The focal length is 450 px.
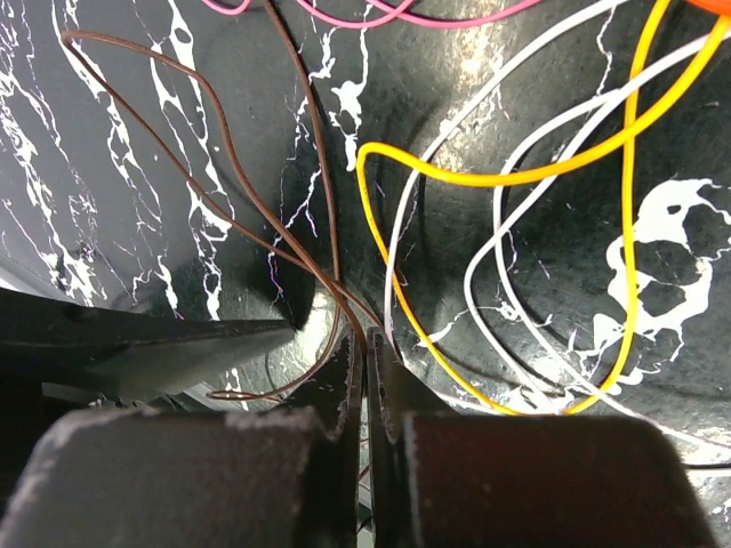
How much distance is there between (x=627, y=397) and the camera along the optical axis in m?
0.131

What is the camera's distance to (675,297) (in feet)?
0.362

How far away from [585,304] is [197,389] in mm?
249

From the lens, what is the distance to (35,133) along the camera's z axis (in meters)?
0.228

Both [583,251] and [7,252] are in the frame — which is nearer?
[583,251]

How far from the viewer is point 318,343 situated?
195 mm

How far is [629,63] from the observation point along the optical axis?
0.092m

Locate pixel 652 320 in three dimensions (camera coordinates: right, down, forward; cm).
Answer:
(7.4, 1.1, 11.6)

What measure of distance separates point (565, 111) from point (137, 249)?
21.5 centimetres

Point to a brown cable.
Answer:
(229,171)

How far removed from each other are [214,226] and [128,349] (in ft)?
0.207

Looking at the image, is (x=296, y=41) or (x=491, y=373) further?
(x=491, y=373)

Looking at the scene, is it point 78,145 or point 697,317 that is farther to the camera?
point 78,145

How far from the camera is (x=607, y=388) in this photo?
133mm

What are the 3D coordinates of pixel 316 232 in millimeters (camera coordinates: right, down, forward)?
(-19, -17, 162)

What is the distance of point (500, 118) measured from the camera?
11.0cm

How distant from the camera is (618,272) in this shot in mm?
115

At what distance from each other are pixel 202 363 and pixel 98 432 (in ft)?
0.519
